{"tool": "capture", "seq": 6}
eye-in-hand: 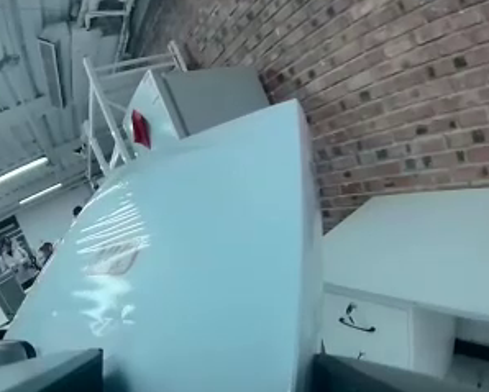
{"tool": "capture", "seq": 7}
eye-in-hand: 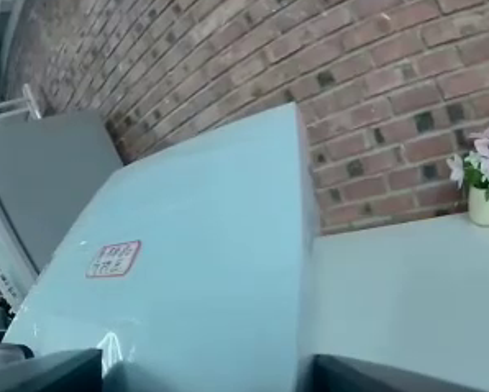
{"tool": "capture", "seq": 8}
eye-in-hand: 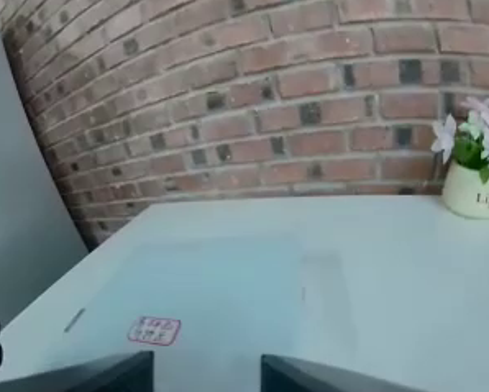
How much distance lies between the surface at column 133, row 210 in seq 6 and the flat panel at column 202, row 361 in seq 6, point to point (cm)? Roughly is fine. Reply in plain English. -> Close to 10cm.
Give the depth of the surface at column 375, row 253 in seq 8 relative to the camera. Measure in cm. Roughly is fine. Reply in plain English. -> Maybe 33cm.
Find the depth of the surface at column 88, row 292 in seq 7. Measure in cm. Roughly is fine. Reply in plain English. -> The camera is 10cm from the surface at column 88, row 292 in seq 7.
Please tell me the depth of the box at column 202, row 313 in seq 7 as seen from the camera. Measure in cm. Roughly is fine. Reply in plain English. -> I'd say 8cm.
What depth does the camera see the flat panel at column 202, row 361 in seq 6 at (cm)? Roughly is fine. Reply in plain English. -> 7cm or so.
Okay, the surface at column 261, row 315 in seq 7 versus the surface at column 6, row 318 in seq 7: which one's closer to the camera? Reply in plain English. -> That's the surface at column 261, row 315 in seq 7.
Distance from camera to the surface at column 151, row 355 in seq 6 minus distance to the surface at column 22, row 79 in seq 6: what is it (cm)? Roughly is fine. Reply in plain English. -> Roughly -188cm.
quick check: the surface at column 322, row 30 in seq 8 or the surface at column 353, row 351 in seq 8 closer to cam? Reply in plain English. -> The surface at column 353, row 351 in seq 8.
